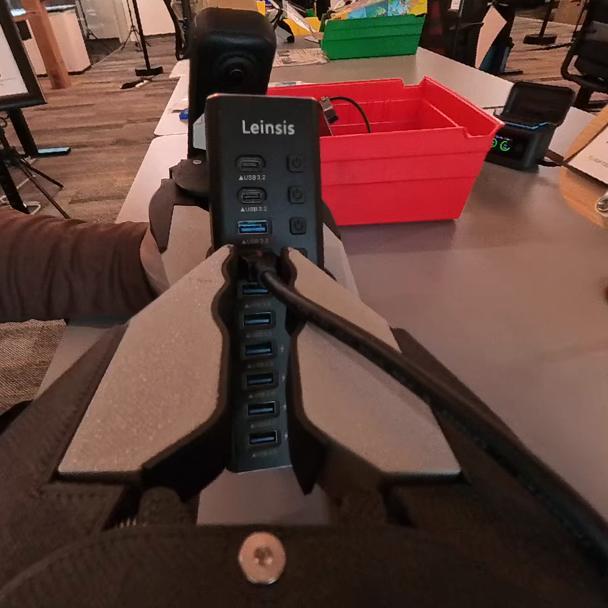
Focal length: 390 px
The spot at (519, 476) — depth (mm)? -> 70 mm.
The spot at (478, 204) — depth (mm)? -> 474 mm.
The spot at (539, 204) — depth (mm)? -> 473 mm.
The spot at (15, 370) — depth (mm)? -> 1214 mm.
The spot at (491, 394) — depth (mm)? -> 276 mm.
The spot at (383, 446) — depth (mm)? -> 71 mm.
